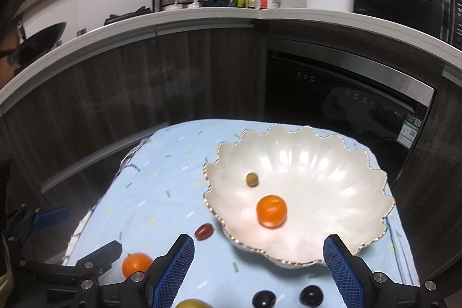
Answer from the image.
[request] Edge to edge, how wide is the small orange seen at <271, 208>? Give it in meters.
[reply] approximately 0.042 meters
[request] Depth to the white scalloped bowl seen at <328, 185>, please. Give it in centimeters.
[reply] approximately 33.9 centimeters
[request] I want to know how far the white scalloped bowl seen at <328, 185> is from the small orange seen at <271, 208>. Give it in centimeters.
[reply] approximately 13.7 centimeters
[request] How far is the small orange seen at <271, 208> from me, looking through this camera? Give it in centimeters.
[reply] approximately 26.1 centimeters
